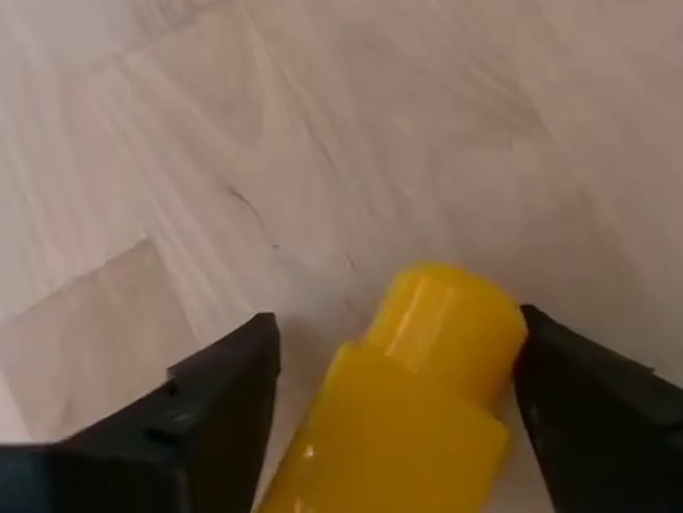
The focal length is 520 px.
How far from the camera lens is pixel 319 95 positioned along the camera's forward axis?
0.11 meters

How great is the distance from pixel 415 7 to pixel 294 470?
0.299 feet

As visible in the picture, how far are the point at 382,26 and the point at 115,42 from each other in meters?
0.06

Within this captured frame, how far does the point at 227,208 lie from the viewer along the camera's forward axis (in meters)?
0.11

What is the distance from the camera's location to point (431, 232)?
10.1cm

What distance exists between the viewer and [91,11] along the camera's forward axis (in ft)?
0.39

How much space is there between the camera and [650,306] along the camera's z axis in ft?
0.31

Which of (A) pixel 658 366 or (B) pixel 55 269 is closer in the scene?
(A) pixel 658 366

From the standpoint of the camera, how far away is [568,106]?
100mm

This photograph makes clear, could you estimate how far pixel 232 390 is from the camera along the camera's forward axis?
7.1 centimetres

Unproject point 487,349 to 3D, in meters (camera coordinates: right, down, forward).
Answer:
(0.023, 0.015, 0.081)

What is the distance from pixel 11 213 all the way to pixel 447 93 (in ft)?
0.33

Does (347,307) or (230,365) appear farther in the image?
(347,307)

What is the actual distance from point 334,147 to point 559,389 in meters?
0.06

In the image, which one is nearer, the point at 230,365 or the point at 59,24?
the point at 230,365

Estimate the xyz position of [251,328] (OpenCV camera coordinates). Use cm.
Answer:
(-1.6, 1.3, 9.1)

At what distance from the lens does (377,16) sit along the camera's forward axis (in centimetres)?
10.7

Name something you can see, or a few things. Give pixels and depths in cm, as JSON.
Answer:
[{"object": "yellow-orange block", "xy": [396, 414], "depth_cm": 7.6}]
